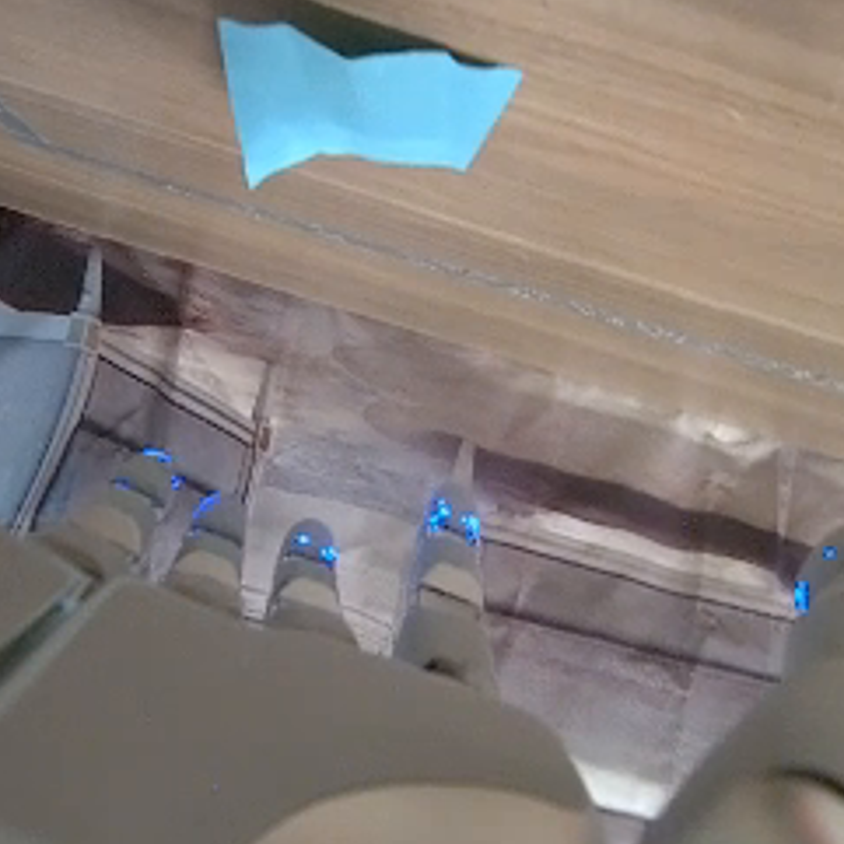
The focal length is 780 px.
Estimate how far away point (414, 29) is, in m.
0.186
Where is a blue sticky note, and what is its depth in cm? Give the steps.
Pixel: (358, 103)
Edge pixels: (231, 104), (521, 79)
Apparent span = √((521 − 231)² + (104 − 79)²) = 291 px
Physical span ≈ 8.2 cm
Depth = focal length × physical span ÷ apparent span = 780 × 8.2 ÷ 291 = 22.0 cm
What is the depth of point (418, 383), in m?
0.653
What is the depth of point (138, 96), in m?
0.287
